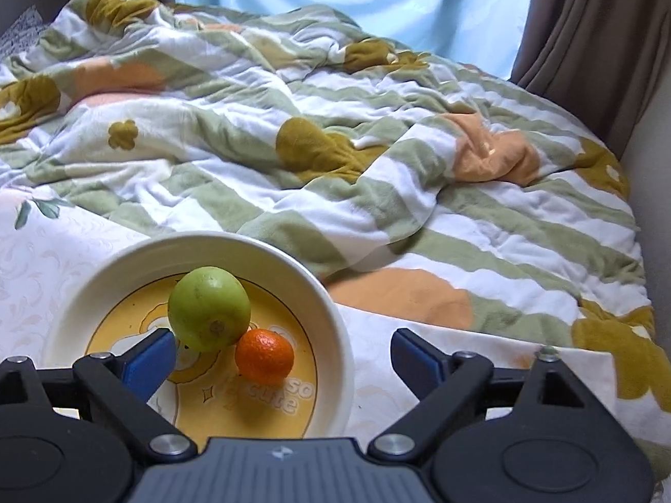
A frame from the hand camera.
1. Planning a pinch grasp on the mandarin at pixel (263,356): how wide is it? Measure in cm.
About 3.5 cm
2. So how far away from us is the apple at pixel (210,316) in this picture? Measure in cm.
About 21.7 cm
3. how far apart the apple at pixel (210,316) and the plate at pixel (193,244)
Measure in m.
About 0.071 m
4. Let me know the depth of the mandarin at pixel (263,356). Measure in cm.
About 21.2 cm
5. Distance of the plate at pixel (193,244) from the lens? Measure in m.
About 0.270 m
